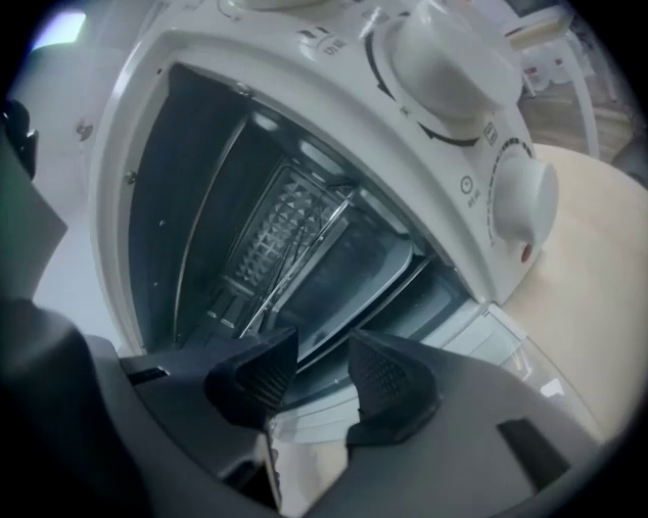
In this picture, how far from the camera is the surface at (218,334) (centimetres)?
The surface at (218,334) sits about 24 centimetres away.
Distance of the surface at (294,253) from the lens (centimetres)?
Its depth is about 32 centimetres.
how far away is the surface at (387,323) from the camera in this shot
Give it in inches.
The camera is 5 inches from the surface at (387,323).
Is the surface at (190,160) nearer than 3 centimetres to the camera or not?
nope
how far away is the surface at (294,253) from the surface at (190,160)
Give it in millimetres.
Around 258 millimetres.
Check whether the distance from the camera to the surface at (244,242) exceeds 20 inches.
nope
